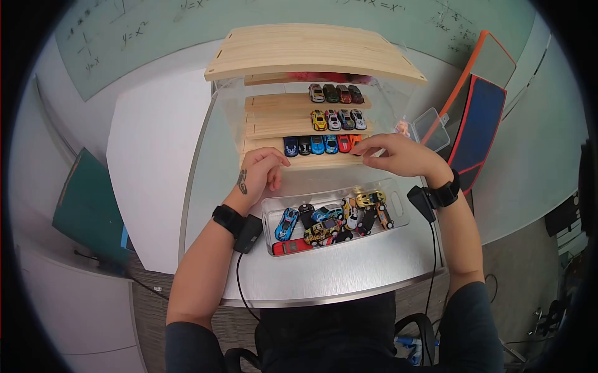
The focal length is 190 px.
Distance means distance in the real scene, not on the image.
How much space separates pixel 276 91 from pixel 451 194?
52.5 cm

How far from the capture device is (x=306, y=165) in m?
0.429

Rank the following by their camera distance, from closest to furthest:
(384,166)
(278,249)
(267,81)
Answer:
(384,166), (278,249), (267,81)

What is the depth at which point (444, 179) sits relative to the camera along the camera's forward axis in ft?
0.777

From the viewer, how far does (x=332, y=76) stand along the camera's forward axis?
14.72 inches

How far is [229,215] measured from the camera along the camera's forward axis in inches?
12.25

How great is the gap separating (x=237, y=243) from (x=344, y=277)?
0.207m

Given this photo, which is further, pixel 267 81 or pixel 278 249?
pixel 267 81

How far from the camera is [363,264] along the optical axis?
34.1 centimetres

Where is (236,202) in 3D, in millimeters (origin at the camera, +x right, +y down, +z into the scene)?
(-114, 25, 324)

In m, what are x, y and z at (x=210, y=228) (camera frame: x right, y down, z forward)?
(-0.156, 0.069, 0.294)

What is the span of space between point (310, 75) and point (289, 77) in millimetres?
49

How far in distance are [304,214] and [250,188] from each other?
11.1cm

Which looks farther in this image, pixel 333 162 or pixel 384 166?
pixel 333 162

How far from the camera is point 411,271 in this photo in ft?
1.087

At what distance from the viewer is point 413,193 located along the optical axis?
0.288 metres

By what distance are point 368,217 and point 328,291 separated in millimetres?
164

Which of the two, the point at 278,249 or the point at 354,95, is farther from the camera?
the point at 354,95

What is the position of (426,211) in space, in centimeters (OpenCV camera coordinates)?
(21.8, 4.2, 28.2)

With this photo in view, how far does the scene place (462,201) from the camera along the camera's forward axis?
232mm

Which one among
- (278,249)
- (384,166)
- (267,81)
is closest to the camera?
(384,166)

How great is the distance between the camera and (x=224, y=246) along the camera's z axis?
296 millimetres

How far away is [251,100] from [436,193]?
41.7 cm
